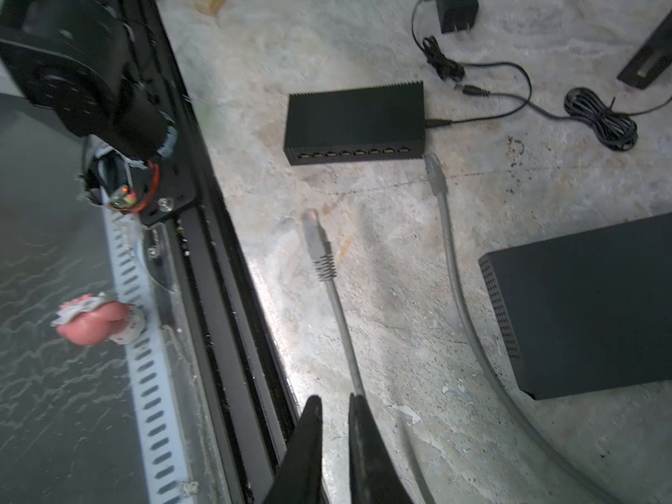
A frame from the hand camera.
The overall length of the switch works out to 15 centimeters.
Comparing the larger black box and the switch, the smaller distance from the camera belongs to the larger black box.
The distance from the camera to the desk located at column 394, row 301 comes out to 25 centimeters.
